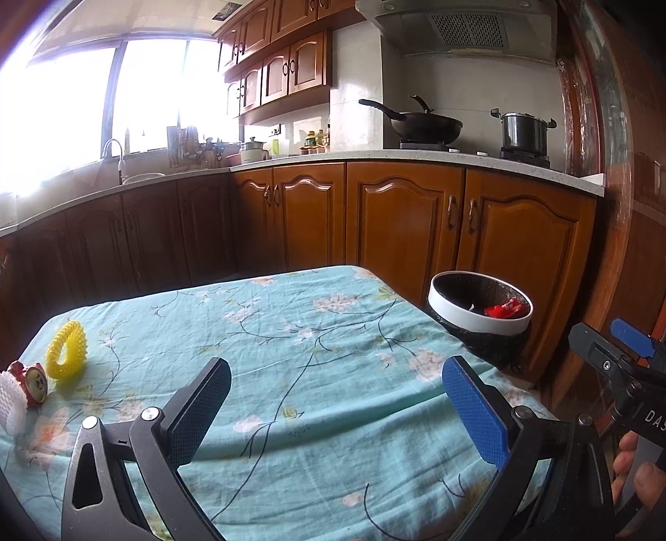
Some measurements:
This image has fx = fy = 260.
> Give me the depth of the spot at 469,478. Report lengths in inches.
5.9 inches
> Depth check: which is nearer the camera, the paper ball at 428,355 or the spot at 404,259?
Paper ball not found
> In this image, is the wok at 425,124 over 20 inches away from the camera?
Yes
> Estimate depth: the teal floral cloth at 291,333. Report lengths in inches.
14.1 inches
> Give the pixel coordinates of the red wrapper.
505,309
